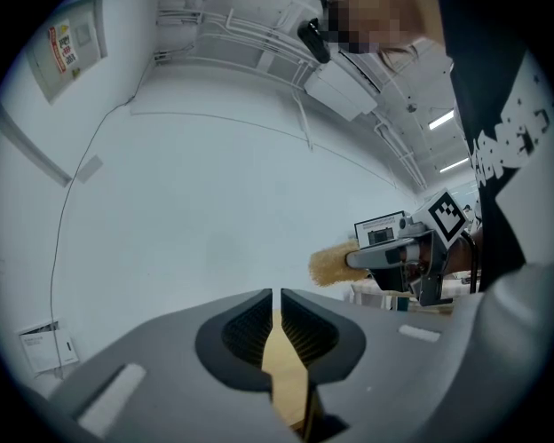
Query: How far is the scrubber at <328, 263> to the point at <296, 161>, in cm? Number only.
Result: 106.1
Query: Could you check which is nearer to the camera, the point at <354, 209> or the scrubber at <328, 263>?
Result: scrubber at <328, 263>
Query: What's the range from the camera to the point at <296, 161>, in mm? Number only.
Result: 1083
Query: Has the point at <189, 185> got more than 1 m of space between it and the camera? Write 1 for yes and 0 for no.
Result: 0
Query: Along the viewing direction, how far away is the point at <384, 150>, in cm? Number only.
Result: 248.5
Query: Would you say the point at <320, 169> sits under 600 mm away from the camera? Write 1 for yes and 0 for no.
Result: 0
